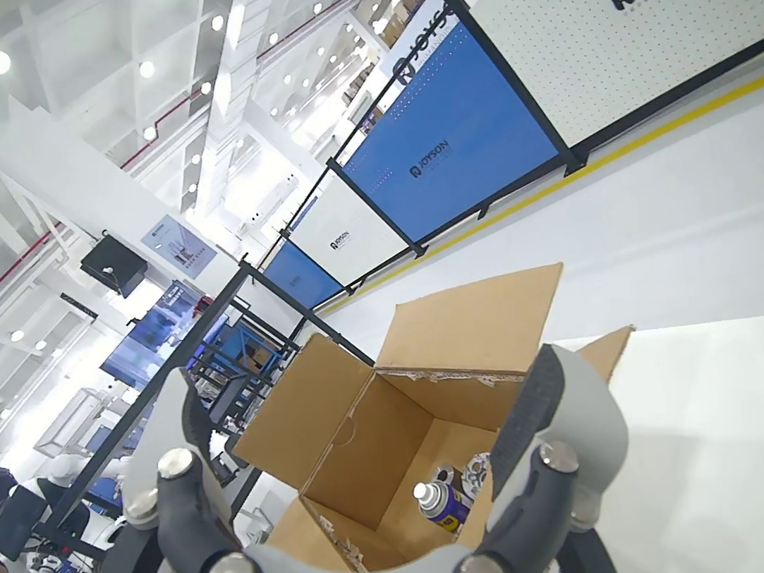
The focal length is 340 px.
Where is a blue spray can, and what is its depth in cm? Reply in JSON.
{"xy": [444, 505], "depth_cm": 36.5}
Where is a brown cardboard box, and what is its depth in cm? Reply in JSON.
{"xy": [350, 433], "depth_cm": 53.1}
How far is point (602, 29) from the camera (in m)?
1.462
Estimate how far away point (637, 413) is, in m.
0.360
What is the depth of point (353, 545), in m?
0.398
